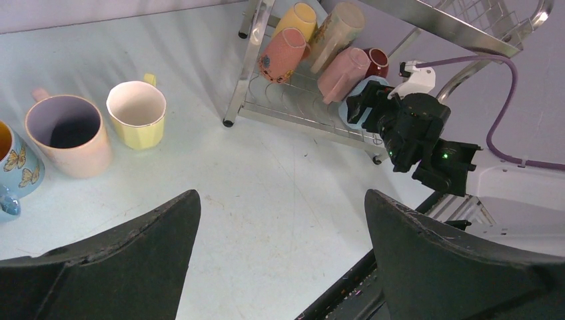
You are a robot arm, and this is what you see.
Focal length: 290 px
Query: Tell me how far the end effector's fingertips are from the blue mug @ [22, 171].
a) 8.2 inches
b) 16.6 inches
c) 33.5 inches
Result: b
